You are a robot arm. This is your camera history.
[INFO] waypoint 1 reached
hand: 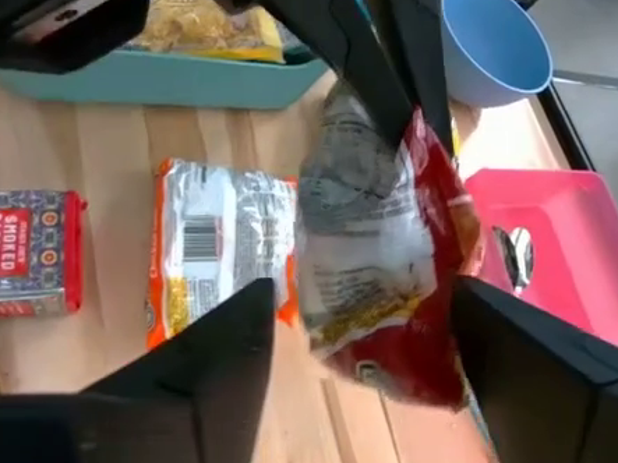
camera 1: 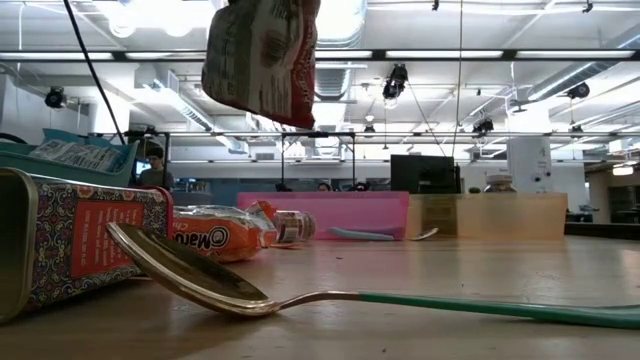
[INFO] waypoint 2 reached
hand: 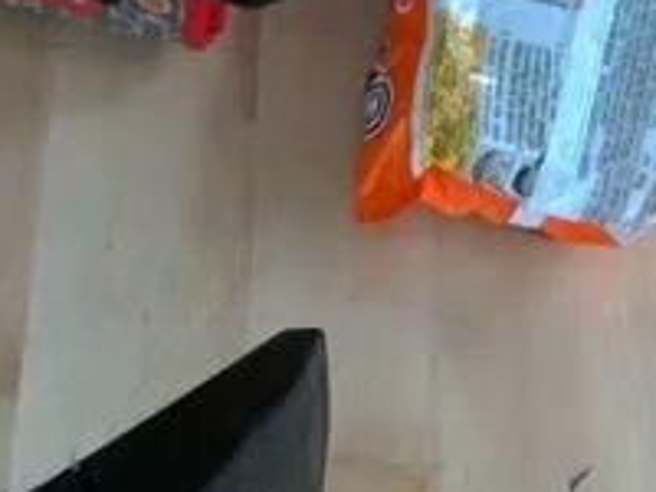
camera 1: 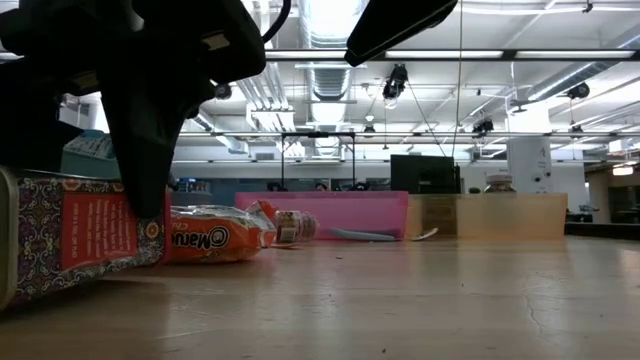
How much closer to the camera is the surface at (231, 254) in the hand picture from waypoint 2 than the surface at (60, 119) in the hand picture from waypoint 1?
2.9 inches
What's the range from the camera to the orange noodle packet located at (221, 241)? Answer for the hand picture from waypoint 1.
11.7 inches
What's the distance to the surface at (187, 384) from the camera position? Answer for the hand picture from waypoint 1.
2.4 inches
